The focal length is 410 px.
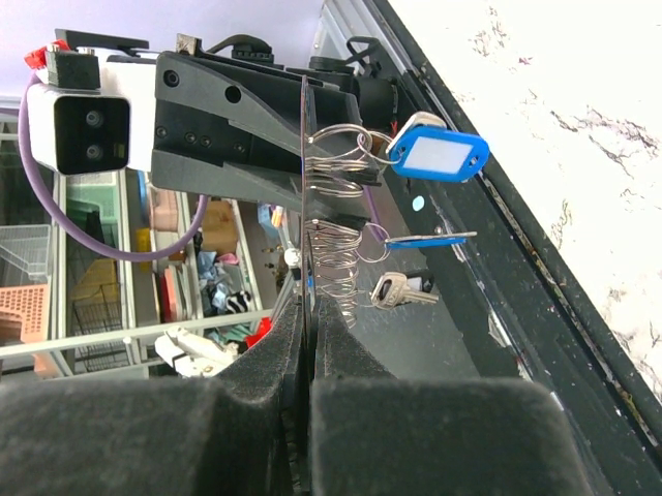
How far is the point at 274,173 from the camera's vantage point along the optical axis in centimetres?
20.3

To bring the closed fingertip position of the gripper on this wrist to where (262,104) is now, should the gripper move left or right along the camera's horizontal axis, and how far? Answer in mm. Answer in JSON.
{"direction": "left", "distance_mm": 27}

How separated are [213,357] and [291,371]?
1.007m

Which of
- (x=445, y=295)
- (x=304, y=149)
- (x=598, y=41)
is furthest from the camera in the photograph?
(x=445, y=295)

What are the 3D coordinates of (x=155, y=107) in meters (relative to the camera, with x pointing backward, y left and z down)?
(-0.200, 0.089, -0.071)

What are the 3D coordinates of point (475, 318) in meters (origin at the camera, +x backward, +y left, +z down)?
(-0.427, -0.149, 0.072)

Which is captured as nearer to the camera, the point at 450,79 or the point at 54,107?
the point at 54,107

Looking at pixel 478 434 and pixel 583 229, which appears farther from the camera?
pixel 583 229

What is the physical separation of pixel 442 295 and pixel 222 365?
27.75 inches

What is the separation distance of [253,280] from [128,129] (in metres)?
2.078

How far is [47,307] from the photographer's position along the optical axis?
1847 millimetres

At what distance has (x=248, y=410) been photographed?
42 millimetres

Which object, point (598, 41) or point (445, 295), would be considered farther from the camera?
point (445, 295)

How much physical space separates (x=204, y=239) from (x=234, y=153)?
2.192 meters

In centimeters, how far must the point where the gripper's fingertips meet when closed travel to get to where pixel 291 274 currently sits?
75.8

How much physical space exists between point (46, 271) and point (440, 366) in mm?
2114

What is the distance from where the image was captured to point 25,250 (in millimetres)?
1991

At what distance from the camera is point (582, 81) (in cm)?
30.4

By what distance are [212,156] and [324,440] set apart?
0.199 metres

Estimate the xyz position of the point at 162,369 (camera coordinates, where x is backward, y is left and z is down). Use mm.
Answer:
(-2305, 980, 678)

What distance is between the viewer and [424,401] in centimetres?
3.2

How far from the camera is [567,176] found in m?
0.323

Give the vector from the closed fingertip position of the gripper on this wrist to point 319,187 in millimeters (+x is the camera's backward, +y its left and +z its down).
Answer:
(-25, 1, -47)

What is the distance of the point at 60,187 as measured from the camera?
223.6 cm

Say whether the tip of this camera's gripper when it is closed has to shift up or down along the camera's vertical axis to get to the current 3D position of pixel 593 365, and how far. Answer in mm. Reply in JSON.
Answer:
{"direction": "down", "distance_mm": 72}

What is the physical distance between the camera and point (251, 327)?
2.147 m

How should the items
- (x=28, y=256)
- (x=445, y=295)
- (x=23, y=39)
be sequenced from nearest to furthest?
(x=445, y=295), (x=23, y=39), (x=28, y=256)
